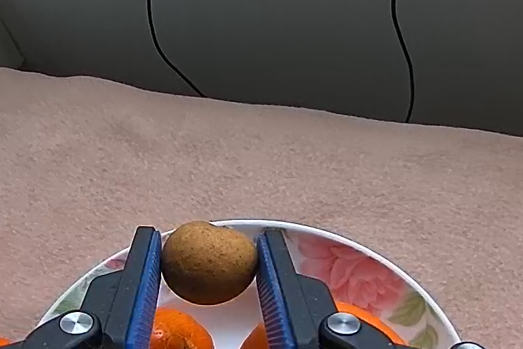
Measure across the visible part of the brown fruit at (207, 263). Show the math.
Actual span ≈ 2.3 cm
Edges: (196, 304), (218, 226)
Apparent span = √((218 - 196)² + (304 - 226)²) = 81 px
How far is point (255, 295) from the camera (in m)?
0.166
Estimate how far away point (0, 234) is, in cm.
23.3
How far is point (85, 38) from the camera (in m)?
0.484
